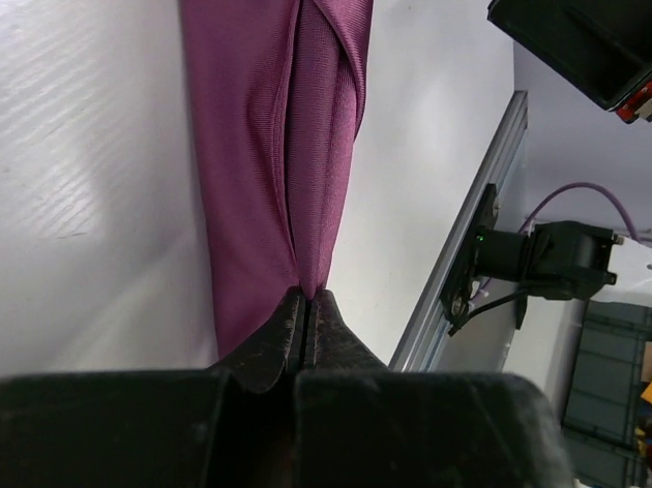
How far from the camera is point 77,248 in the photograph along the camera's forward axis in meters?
0.135

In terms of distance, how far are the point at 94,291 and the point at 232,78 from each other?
0.302ft

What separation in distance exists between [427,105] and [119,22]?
0.272m

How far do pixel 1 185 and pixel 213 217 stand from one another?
0.072 metres

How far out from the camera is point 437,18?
337 millimetres

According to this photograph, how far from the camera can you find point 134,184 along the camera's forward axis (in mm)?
148

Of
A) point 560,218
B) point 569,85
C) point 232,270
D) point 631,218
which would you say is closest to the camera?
point 232,270

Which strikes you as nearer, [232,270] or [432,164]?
[232,270]

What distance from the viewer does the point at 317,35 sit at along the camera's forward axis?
133mm

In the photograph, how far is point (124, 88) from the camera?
140 millimetres

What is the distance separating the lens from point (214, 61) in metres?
0.153

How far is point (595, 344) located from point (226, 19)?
9.308ft

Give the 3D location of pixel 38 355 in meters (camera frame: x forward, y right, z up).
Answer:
(0.131, -0.094, -0.036)

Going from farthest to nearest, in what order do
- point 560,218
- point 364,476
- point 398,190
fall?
point 560,218 → point 398,190 → point 364,476

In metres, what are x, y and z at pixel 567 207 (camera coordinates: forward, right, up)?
(0.756, 0.455, 0.069)

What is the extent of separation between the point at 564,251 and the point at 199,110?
42.5 centimetres

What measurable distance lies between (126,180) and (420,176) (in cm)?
26.9

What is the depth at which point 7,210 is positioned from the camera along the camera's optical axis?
0.388ft

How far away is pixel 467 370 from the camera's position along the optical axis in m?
0.638

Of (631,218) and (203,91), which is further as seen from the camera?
(631,218)

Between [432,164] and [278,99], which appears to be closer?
[278,99]

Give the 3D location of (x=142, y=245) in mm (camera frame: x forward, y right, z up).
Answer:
(155, -70, -1)

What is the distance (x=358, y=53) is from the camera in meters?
0.139
